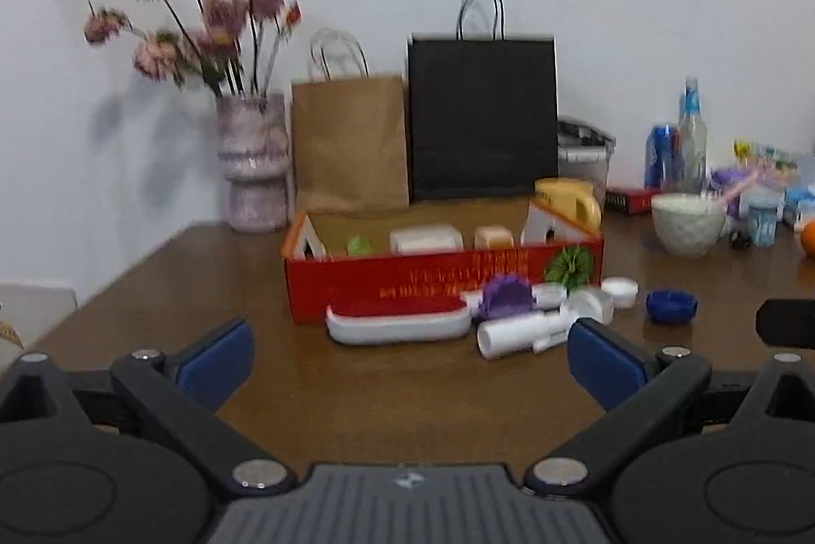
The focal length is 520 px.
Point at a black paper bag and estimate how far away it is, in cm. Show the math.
Position in the image: (481, 99)
Edges: (408, 93), (555, 88)
Apparent size = sqrt((555 - 408)^2 + (93 - 88)^2) = 147 px
Physical size: about 25.8 cm
Distance = focal length * physical size / apparent size = 520 * 25.8 / 147 = 91.3 cm
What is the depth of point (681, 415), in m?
0.08
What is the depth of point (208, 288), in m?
0.60
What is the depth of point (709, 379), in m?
0.09
